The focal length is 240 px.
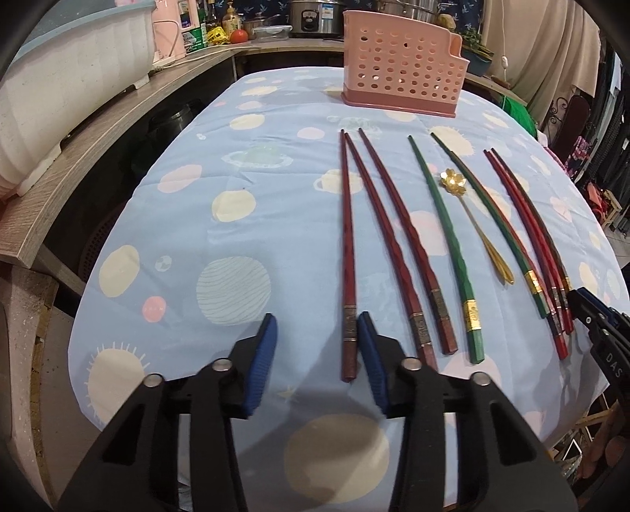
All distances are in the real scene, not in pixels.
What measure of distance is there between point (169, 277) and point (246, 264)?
2.22 inches

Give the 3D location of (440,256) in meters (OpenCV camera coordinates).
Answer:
(0.086, 0.000, 0.151)

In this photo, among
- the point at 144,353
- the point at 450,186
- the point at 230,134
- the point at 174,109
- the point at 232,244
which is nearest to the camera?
the point at 144,353

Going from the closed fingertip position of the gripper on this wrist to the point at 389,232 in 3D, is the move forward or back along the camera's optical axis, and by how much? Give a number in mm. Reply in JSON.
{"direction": "forward", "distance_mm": 28}

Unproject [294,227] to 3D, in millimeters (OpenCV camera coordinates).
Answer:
(-15, -19, 164)

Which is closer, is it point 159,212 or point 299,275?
point 299,275

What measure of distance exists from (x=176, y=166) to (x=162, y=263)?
0.413 feet

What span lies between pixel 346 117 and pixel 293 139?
84mm

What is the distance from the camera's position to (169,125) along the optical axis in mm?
454

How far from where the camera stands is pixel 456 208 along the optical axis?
0.583 feet

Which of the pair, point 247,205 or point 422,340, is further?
point 247,205

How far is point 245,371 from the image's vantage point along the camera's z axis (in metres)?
0.074

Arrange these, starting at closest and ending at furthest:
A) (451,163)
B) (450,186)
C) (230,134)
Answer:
(450,186)
(451,163)
(230,134)

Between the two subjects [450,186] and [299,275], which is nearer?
[299,275]

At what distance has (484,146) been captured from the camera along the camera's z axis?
0.246 meters

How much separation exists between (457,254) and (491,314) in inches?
1.91

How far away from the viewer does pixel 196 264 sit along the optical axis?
14.8 centimetres

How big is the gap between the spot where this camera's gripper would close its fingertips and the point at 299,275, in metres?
0.028

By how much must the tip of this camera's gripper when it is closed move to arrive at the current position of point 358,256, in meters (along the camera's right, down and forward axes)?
(0.027, -0.034, 0.021)

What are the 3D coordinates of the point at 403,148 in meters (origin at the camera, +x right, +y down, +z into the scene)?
(0.093, -0.113, 0.226)

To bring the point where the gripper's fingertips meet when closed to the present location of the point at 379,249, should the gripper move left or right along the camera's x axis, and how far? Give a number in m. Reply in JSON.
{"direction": "right", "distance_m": 0.042}

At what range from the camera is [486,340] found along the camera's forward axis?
11.6cm

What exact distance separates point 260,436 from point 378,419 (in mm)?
60

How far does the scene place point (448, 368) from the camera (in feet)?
0.361

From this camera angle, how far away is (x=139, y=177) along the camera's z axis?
1.603 ft

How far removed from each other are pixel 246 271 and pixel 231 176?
0.334 feet

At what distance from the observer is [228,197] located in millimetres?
182
